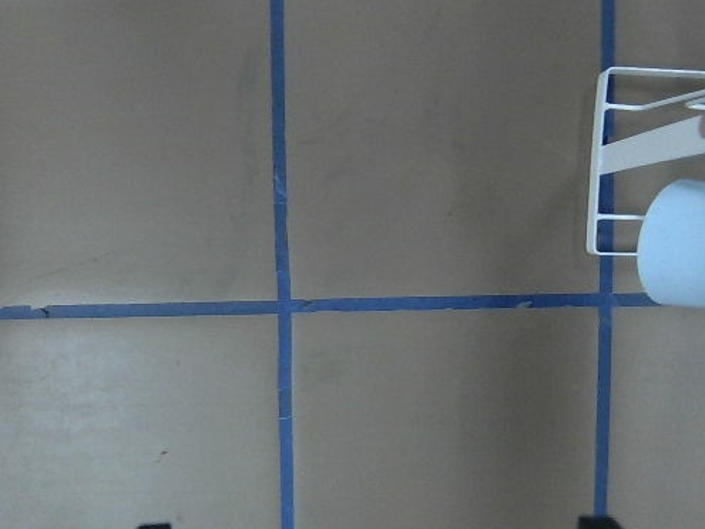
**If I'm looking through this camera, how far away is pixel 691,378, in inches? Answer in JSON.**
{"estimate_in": 19.9}

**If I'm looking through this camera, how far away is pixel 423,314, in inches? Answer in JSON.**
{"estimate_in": 19.6}

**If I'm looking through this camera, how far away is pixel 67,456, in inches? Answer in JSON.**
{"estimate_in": 19.4}

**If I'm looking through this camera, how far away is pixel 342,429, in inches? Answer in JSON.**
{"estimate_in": 19.6}

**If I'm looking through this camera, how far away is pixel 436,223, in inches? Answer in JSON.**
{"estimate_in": 19.5}

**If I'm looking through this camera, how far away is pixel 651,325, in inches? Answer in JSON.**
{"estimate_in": 19.8}

